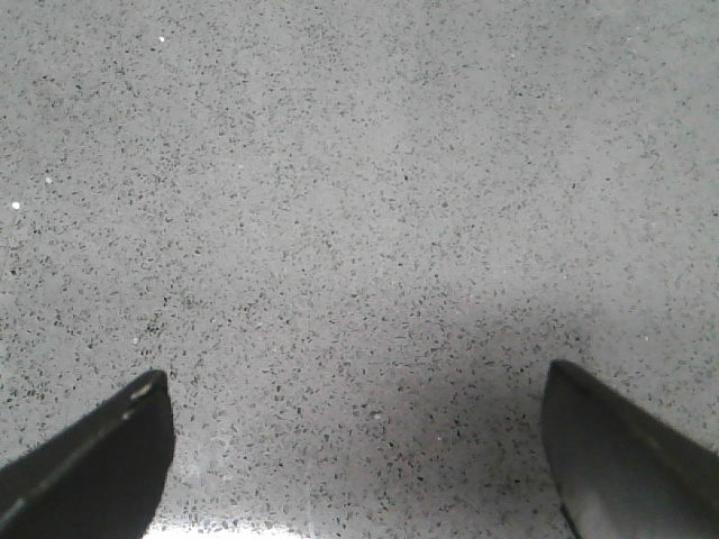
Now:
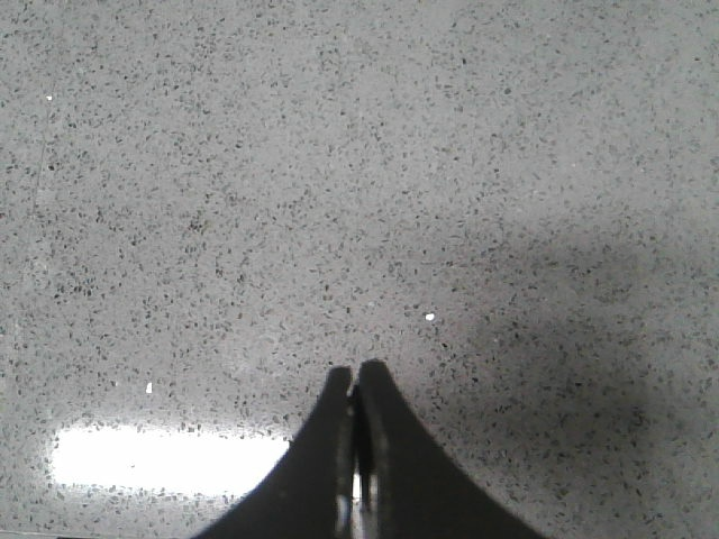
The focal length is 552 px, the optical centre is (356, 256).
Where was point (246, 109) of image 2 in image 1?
[206, 218]
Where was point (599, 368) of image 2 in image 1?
[535, 465]
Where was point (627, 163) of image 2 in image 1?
[552, 270]
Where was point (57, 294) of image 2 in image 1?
[10, 398]
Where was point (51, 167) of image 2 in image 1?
[13, 272]
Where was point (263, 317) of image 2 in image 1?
[215, 419]
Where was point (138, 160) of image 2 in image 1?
[100, 265]
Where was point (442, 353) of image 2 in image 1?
[388, 452]
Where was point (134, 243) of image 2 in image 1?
[90, 346]
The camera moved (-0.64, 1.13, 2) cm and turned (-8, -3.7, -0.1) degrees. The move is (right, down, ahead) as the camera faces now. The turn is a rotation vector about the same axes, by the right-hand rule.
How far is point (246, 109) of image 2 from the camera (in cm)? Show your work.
In image 1: (206, 218)
Lens distortion: small
Corrected for the turn = (206, 218) rotated by (8, 3.7, 0.1) degrees = (241, 140)
Disparity in y = 140 − 109 = 31 px
Pixels from centre = 140 − 256 = -116 px
Depth = (focal length × move down − pixels from centre × move ahead) / disparity = (552 × 1.13 − (-116) × 2) / 31 = (623.76 − (-232)) / 31 = 855.76 / 31 = 27.6 cm
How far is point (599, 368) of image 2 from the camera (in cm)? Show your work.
In image 1: (535, 465)
Lens distortion: small
Corrected for the turn = (535, 465) rotated by (8, 3.7, 0.1) degrees = (567, 385)
Disparity in x = 567 − 599 = -32 px
Pixels from centre = 567 − 356 = 211 px
Depth = (focal length × move right − pixels from centre × move ahead) / disparity = (552 × (-0.64) − 211 × 2) / (-32) = (-353.28 − 422) / (-32) = -775.28 / (-32) = 24.2 cm
